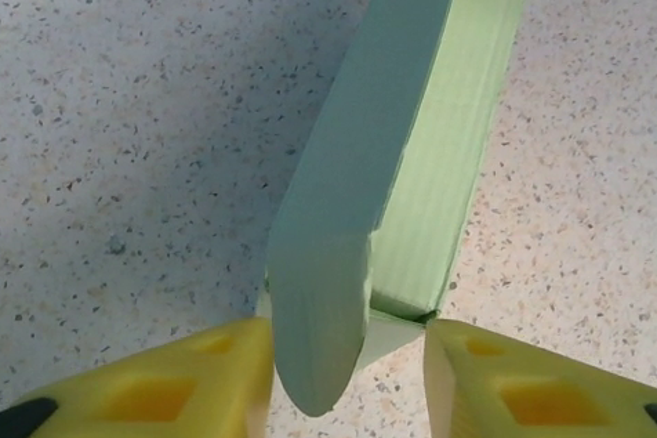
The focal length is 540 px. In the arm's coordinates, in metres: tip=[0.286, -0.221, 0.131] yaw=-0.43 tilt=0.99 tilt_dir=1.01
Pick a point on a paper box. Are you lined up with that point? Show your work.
Paper box: at (431, 151)
Going straight down, the gripper lands at: (286, 396)
Error right in the picture ≈ 0.022 m
Error up in the picture ≈ 0.048 m
Picture right, in the arm's axes = (cos(yaw), sin(yaw)) = (cos(-0.43), sin(-0.43)) = (0.909, -0.417)
Picture up, in the arm's axes = (-sin(yaw), cos(yaw)) = (0.417, 0.909)
Move = error right × picture right + error up × picture up = 0.022 × (0.909, -0.417) + 0.048 × (0.417, 0.909) = (0.040, 0.034) m
New position = tip + move = (0.286, -0.221) + (0.040, 0.034) = (0.326, -0.187) m
Length of the move = √(0.040² + 0.034²) = 0.052 m
Lined up (within 0.02 m)? 0.052 ≥ 0.02, so no
